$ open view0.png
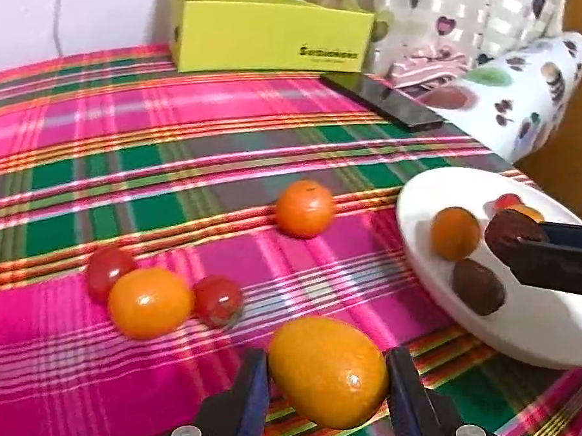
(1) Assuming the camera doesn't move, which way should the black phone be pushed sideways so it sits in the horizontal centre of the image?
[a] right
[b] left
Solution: b
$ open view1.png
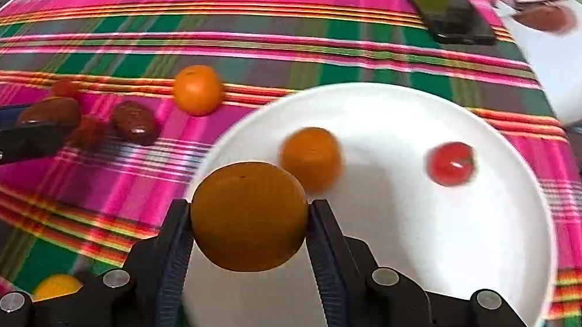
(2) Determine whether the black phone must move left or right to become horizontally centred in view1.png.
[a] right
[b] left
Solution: b
